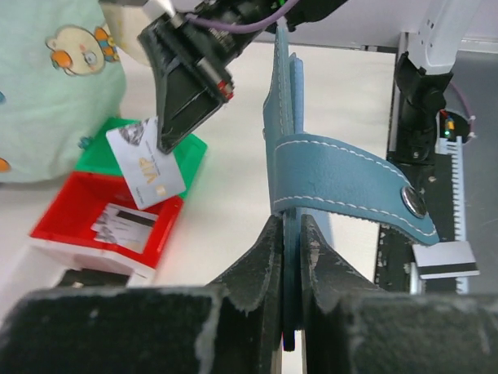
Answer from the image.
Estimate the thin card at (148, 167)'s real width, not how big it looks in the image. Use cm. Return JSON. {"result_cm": 4.3}
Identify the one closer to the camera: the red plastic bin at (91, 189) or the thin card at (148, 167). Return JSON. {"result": "thin card"}
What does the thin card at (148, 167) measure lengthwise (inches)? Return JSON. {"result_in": 3.3}
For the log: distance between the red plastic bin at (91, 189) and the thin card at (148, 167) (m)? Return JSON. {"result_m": 0.294}
